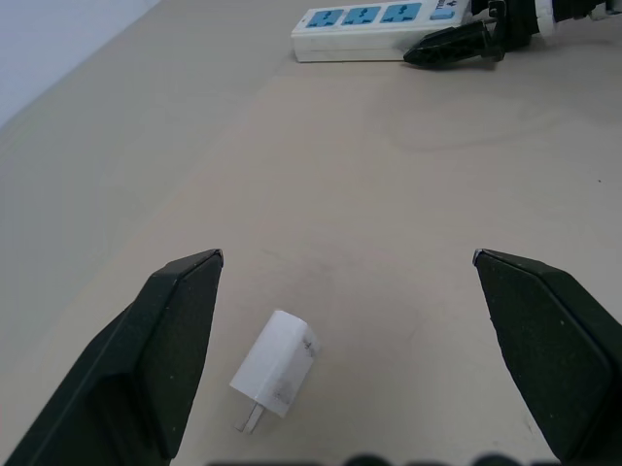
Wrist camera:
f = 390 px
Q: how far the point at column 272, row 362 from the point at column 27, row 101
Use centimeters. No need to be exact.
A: 54 cm
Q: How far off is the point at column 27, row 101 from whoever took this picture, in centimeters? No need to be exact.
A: 51 cm
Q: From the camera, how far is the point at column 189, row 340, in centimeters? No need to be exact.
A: 8 cm
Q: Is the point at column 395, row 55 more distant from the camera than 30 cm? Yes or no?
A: yes
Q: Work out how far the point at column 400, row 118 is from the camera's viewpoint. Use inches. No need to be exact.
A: 12 in
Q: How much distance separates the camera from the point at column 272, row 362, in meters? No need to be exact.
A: 0.18 m
